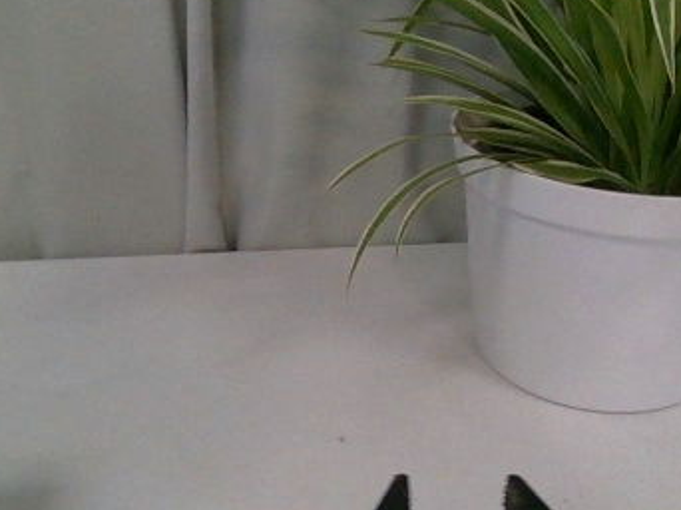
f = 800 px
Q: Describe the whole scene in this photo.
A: A leafy plant with pale-edged green leaves sits in a round white pot on the right side of a white surface. Pale grey curtains hang behind it. Two dark gripper tips poke in at the bottom edge, and the rest of the surface is mostly empty.
Q: the striped green plant at x=612, y=46 further from lens than the spot at pixel x=319, y=261
A: No.
Q: What distance is the spot at pixel x=548, y=417 from the camera at in cm? Answer in a sentence.
A: It's roughly 40.4 centimetres from the lens.
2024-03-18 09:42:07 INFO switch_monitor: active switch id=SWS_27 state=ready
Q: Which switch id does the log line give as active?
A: The active switch id is SWS_27.
Q: How long would a straight line from the spot at pixel x=361, y=10 to the spot at pixel x=566, y=68 be in cm? Tell me briefly.
A: Just about 17.0 centimetres.
Q: Which is further off, the spot at pixel x=586, y=58 or the spot at pixel x=361, y=10? Tell me briefly.
A: Looks like the spot at pixel x=361, y=10.
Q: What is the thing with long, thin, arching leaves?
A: A potted plant
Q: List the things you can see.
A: There is a potted plant, a white tabletop, grey curtains and the two dark tips of a gripper.
